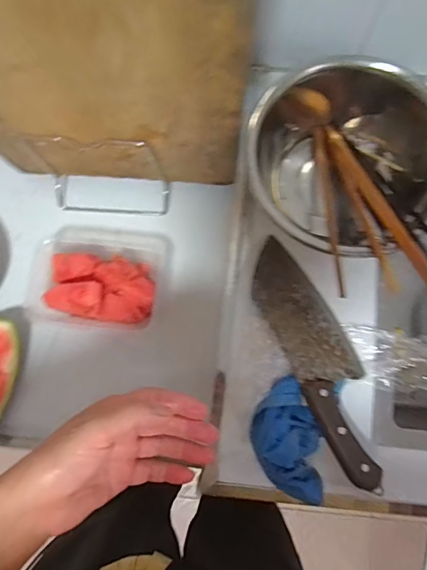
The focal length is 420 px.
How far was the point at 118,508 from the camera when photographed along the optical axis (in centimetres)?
60.0

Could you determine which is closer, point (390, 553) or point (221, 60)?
point (221, 60)

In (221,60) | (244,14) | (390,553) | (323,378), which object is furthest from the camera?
(390,553)

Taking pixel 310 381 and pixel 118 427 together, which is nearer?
pixel 118 427

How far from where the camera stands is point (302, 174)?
0.54 m

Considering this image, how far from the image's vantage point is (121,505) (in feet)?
1.98

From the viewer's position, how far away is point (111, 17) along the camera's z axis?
1.000ft

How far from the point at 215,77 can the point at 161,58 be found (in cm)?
4.7

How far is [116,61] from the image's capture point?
35.3 cm

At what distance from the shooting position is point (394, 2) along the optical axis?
0.41 meters

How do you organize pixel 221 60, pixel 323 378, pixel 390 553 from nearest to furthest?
1. pixel 221 60
2. pixel 323 378
3. pixel 390 553

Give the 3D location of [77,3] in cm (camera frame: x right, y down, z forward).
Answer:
(-9.7, -20.1, 29.3)

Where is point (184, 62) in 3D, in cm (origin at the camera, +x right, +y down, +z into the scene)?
(-2.4, -18.3, 33.9)

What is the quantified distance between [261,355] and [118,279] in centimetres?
20.9

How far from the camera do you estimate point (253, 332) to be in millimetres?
456

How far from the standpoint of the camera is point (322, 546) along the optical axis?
1271 mm

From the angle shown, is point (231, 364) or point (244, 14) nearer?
point (244, 14)

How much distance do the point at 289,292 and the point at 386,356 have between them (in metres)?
0.13

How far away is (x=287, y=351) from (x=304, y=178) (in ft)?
0.77

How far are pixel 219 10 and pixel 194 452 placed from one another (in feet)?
1.09

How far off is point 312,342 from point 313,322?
2.2cm

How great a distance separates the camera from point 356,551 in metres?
1.27

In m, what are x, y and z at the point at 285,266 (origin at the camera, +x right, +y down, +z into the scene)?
(0.084, -0.022, 0.487)
